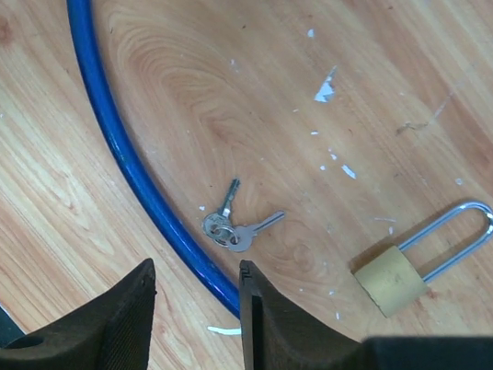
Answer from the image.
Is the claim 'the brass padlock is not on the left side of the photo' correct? yes
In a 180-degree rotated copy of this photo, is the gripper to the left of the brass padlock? no
